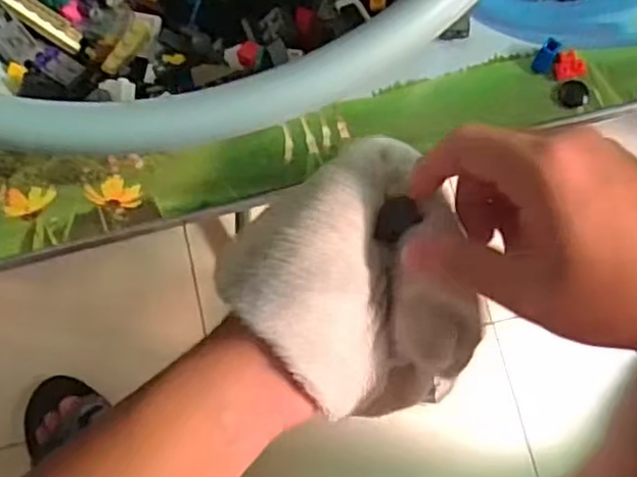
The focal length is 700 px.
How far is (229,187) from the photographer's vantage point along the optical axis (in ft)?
1.20

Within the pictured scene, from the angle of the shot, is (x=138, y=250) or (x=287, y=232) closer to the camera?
(x=287, y=232)

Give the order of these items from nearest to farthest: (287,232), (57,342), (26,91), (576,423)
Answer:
(287,232) < (26,91) < (576,423) < (57,342)

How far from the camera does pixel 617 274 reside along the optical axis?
0.25m

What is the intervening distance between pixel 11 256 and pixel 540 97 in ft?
0.95

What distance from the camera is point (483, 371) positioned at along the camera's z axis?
2.657ft

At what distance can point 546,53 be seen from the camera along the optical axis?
35.9 cm

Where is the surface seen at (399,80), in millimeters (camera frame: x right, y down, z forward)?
(44, -85, 372)

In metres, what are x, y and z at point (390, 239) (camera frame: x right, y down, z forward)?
(0.035, 0.000, 0.336)

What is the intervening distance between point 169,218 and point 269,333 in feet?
0.37

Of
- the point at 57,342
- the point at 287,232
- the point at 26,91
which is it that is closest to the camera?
the point at 287,232

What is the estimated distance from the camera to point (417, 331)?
330 mm

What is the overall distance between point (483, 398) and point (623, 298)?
1.930 ft

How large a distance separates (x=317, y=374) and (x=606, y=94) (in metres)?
0.21

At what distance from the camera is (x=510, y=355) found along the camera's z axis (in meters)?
0.80

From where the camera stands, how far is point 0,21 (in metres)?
0.37

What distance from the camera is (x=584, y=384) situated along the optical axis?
2.495 feet

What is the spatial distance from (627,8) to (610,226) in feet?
0.60

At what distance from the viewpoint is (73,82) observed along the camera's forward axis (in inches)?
14.45

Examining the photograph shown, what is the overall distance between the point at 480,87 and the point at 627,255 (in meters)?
0.15

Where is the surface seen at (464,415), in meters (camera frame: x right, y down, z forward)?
(0.172, 0.208, 0.810)

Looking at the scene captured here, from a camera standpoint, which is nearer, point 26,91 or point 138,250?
point 26,91
